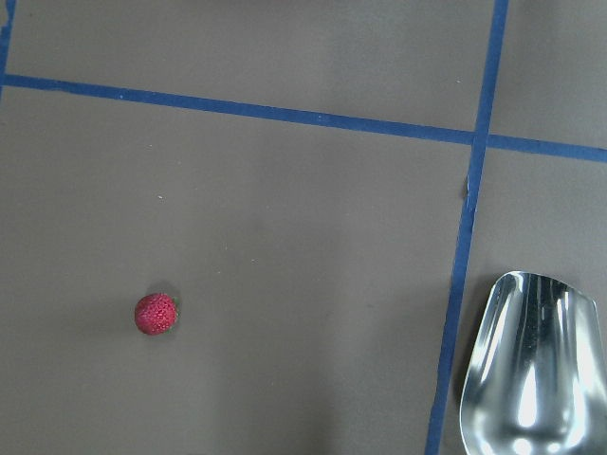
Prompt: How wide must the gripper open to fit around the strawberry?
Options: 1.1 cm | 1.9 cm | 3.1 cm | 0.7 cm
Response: 3.1 cm

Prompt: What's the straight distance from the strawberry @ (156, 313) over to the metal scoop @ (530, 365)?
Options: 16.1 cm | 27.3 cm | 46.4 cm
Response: 27.3 cm

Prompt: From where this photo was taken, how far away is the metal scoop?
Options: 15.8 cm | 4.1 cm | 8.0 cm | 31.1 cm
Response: 31.1 cm

